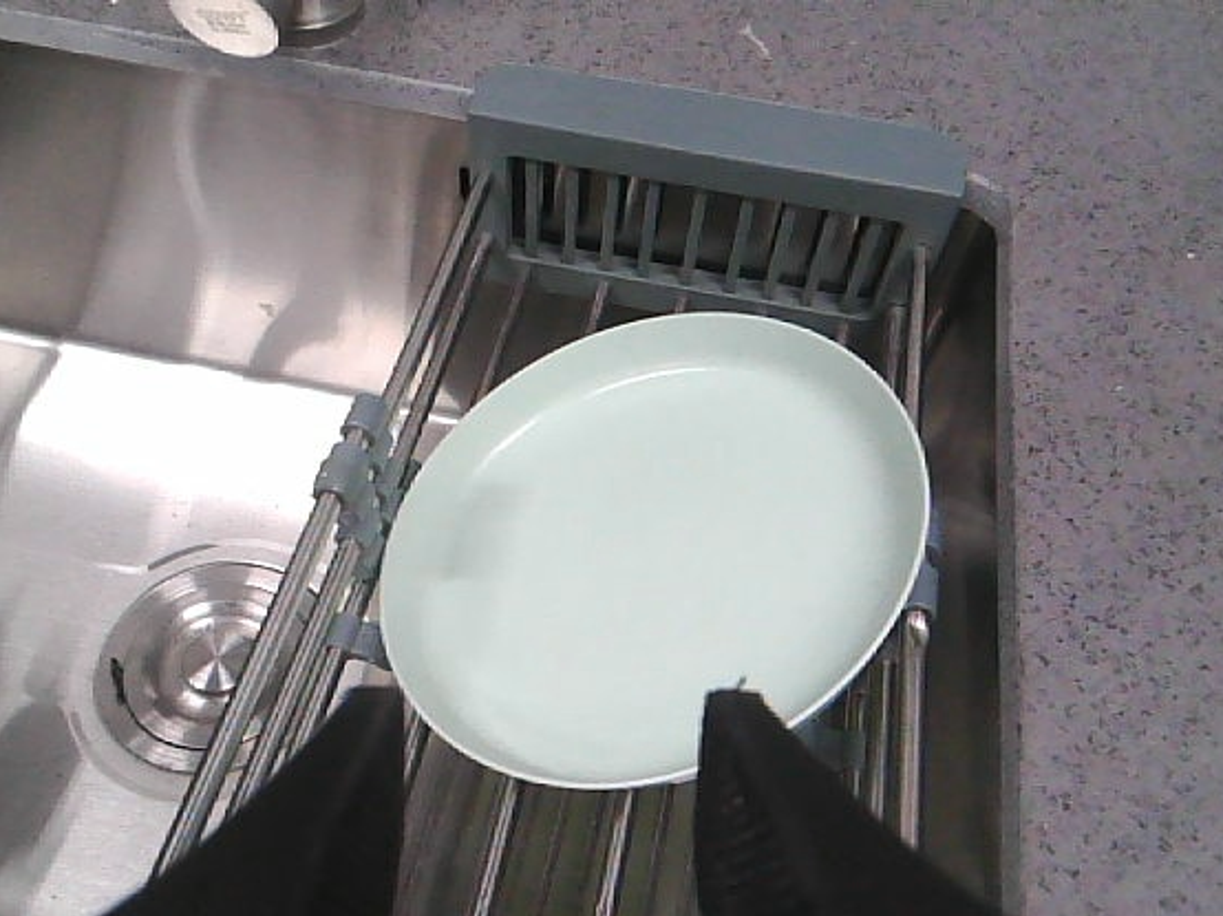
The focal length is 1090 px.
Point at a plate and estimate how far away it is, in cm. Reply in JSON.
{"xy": [676, 513], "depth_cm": 37.1}
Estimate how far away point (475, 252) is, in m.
0.446
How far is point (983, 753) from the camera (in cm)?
29.1
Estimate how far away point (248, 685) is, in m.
0.304
